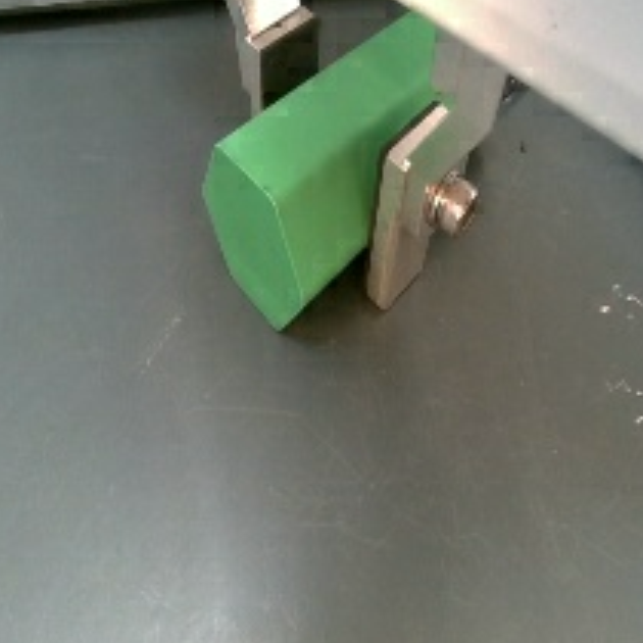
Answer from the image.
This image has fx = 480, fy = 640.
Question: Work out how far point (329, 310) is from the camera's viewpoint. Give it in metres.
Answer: The range from the camera to point (329, 310) is 0.138 metres.

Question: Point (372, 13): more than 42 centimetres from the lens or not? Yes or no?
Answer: no

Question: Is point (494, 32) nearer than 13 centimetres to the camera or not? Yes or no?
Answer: yes

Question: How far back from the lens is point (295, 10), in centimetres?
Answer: Point (295, 10) appears at a camera distance of 13.3 centimetres.

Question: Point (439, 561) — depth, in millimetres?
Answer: Point (439, 561) is at a depth of 107 millimetres.

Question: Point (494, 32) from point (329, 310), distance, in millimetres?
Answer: Measured point to point, point (494, 32) and point (329, 310) are 76 millimetres apart.

